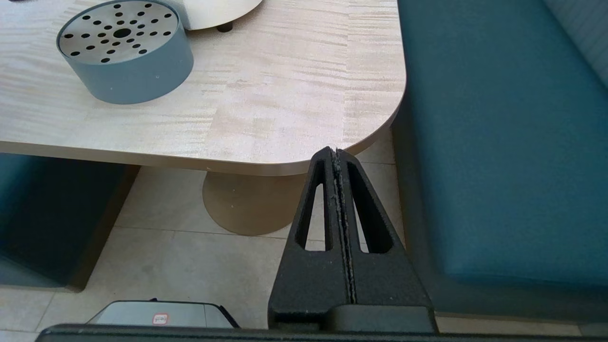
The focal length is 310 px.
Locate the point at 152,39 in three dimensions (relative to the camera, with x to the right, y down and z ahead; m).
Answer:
(-0.154, -0.135, 0.308)

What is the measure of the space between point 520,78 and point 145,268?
3.770ft

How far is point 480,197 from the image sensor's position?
22.33 inches

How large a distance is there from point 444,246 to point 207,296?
671 mm

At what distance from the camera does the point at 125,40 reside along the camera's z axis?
30.6cm

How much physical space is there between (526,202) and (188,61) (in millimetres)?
600

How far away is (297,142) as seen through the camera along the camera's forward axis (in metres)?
0.280

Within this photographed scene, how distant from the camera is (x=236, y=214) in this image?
1.022 meters

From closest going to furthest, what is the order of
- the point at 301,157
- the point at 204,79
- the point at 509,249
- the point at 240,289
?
the point at 301,157 → the point at 204,79 → the point at 509,249 → the point at 240,289

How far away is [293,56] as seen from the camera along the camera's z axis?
0.350 metres

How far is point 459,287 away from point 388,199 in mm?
480

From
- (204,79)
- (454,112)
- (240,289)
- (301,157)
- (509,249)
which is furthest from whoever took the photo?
(240,289)

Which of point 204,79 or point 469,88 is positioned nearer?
point 204,79

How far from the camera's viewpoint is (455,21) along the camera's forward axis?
0.862 m

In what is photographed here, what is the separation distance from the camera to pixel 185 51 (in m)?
0.336

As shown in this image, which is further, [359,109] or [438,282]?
[438,282]

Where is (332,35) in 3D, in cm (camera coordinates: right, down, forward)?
(3.2, -16.5, 36.8)

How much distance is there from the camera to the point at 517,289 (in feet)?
1.765

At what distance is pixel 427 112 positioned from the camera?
69.6cm

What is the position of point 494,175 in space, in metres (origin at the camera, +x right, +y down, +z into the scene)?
(0.365, 0.003, 0.591)

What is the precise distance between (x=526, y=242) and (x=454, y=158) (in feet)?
0.630

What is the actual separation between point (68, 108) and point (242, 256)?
0.713 metres

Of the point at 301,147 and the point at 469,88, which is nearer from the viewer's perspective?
the point at 301,147
